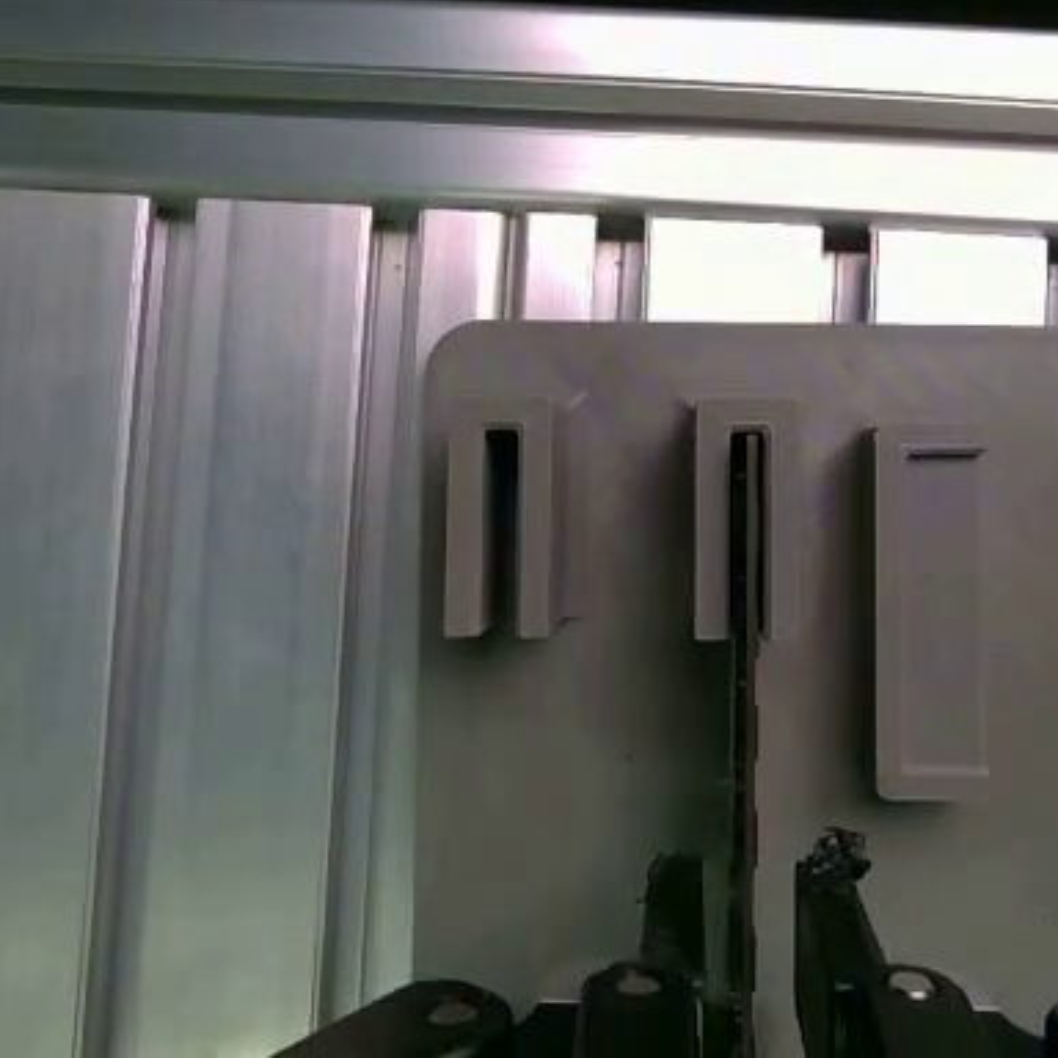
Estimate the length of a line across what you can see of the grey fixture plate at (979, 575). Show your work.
Physical size: about 10.7 cm
Edges: (977, 988), (981, 333)
Size in pixels = sqrt((981 - 977)^2 + (988 - 333)^2) = 655 px
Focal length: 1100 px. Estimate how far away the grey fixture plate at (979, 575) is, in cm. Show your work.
Distance = focal length * physical size / size in pixels = 1100 * 10.7 / 655 = 18.0 cm
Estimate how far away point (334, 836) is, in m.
0.184
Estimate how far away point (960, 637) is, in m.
0.174
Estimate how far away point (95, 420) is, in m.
0.187
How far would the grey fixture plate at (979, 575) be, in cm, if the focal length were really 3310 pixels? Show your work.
Distance = focal length * physical size / size in pixels = 3310 * 10.7 / 655 = 54.1 cm
